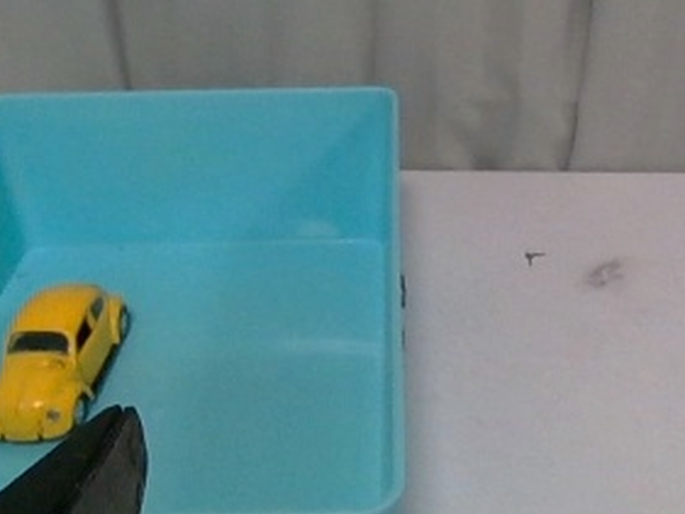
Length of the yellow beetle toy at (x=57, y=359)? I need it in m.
about 0.084 m

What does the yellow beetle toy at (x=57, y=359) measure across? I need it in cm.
about 4.6 cm

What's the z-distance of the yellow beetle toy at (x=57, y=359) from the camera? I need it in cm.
about 44.8 cm

